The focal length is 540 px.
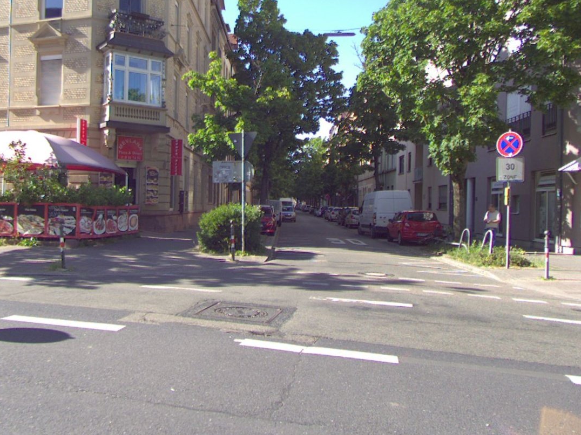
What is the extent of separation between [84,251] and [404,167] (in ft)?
122

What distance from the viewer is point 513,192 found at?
24683mm

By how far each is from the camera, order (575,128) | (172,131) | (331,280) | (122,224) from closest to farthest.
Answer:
(331,280)
(122,224)
(575,128)
(172,131)

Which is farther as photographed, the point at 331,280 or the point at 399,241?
the point at 399,241

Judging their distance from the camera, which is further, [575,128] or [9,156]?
[575,128]

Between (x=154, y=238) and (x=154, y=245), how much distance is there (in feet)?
9.52

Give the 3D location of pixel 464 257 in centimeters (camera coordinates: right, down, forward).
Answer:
(485, 108, 1657)

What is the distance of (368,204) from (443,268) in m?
17.3

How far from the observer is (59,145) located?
57.5 ft

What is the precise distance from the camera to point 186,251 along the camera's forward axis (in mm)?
14603

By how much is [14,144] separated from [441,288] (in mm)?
12589

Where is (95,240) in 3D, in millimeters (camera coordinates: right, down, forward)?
(-6146, 723, 16186)

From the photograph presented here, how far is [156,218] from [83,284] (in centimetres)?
1450

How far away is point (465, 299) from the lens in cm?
901

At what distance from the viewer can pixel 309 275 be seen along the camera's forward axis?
446 inches

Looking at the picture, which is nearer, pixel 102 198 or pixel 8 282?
pixel 8 282

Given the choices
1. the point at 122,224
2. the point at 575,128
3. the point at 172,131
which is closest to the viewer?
the point at 122,224

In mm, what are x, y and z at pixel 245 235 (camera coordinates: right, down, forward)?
(-1278, 476, 15131)

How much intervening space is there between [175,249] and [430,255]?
27.6 ft

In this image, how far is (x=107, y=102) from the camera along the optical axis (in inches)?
811

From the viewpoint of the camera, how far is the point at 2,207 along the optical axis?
1519 cm

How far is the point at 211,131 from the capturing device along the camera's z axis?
20.0m

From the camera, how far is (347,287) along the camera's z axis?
32.1 feet
